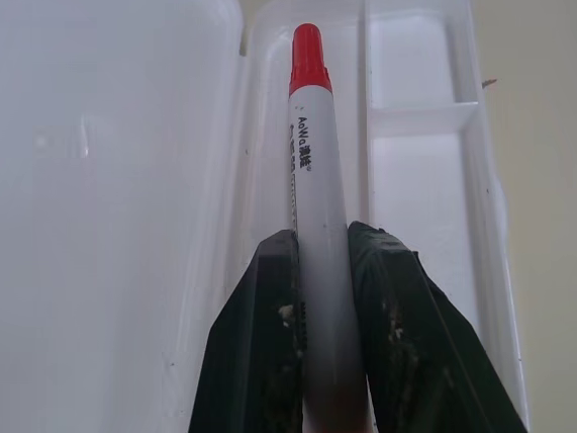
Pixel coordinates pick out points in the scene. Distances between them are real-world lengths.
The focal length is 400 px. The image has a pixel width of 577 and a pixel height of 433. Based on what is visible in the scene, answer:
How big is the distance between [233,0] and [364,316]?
14.6cm

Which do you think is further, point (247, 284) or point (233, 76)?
point (233, 76)

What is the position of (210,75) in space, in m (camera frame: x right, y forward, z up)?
(-0.030, 0.155, 0.055)

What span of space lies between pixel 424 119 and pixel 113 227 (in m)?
0.113

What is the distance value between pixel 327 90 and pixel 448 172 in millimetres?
56

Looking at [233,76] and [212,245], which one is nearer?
[212,245]

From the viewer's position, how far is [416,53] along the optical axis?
0.536 feet

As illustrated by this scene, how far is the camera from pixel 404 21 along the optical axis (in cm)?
17.0

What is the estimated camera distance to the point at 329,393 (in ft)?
0.245

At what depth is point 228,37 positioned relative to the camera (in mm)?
165

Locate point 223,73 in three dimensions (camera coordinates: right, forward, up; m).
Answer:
(-0.026, 0.160, 0.058)

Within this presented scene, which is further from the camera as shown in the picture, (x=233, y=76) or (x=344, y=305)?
(x=233, y=76)

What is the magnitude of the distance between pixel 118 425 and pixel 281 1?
0.181 metres

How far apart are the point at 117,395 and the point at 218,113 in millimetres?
102

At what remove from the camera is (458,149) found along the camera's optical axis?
0.481 ft

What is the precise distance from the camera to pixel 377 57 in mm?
165

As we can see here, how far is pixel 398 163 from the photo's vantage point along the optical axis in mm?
147

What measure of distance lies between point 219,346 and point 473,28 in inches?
6.16

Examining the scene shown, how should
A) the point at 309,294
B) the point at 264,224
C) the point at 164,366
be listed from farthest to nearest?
the point at 264,224
the point at 164,366
the point at 309,294

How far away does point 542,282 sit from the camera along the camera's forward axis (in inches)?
4.97

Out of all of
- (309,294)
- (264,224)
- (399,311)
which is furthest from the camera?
(264,224)

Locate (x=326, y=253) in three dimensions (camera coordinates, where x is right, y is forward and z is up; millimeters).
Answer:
(9, 91, -8)

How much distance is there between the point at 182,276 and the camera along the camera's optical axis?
5.17 inches
